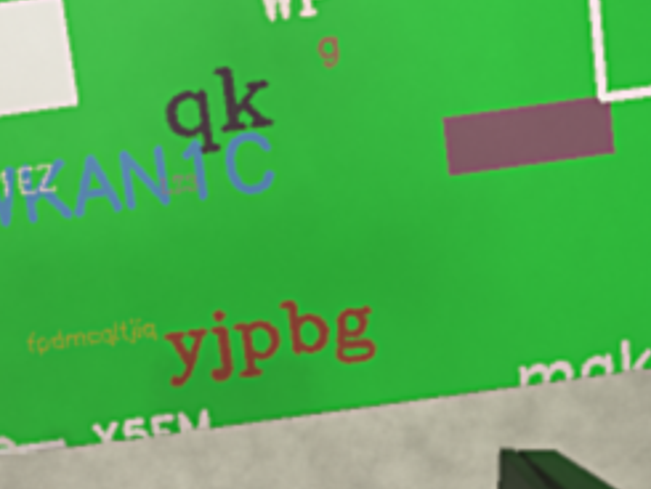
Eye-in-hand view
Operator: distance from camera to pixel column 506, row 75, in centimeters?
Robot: 29.9
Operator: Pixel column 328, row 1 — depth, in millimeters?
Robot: 283
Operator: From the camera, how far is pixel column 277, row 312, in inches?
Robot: 12.1
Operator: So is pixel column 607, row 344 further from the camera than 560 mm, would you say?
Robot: Nope
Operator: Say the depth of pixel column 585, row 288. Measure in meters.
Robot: 0.321
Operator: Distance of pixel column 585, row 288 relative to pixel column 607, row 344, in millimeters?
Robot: 23
